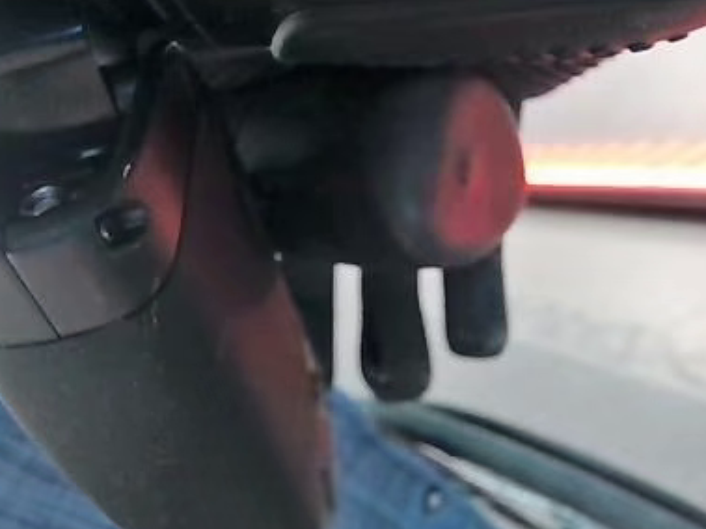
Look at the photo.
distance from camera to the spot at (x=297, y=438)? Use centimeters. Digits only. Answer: 8.0
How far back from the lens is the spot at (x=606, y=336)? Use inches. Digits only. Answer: 34.2
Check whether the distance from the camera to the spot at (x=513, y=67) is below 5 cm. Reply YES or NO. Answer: NO
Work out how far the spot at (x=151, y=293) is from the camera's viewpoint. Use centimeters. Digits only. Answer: 5.9
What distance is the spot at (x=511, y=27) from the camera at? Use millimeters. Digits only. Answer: 58
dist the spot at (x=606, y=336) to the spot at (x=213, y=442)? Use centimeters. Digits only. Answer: 89.4
